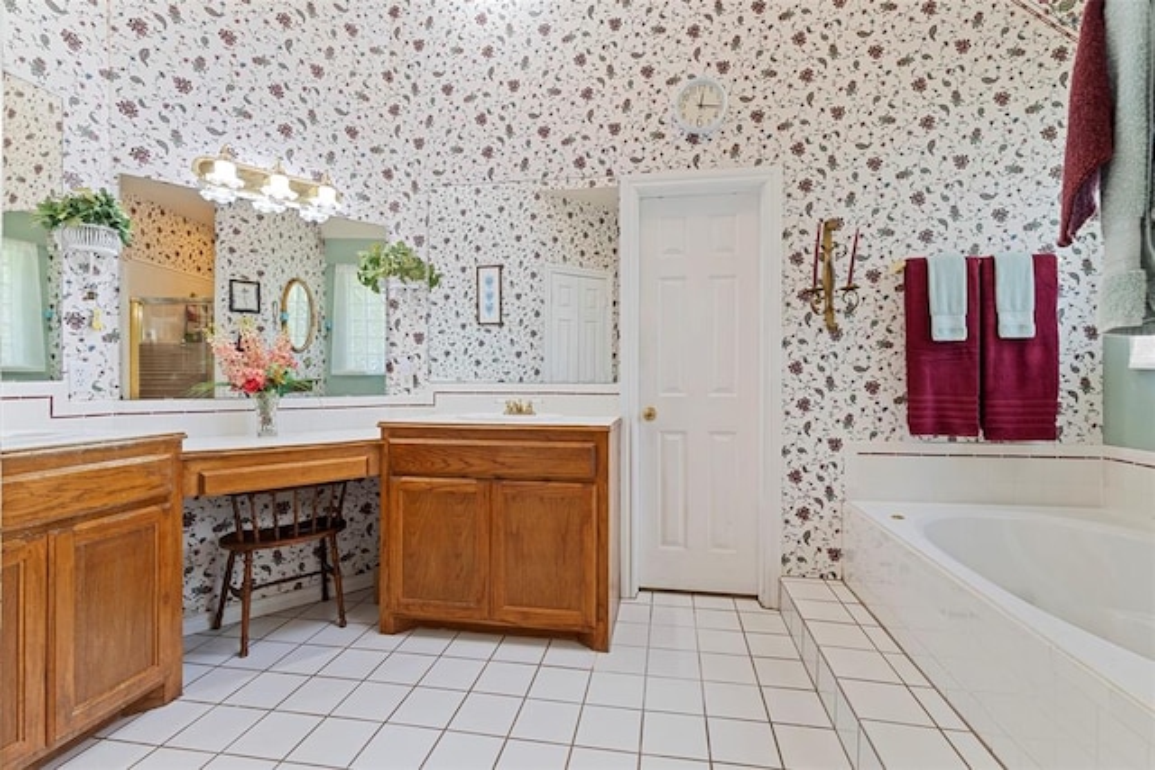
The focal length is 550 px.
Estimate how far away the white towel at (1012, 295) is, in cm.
226.2
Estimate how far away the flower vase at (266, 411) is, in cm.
237.7
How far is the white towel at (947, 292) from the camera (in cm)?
230.7
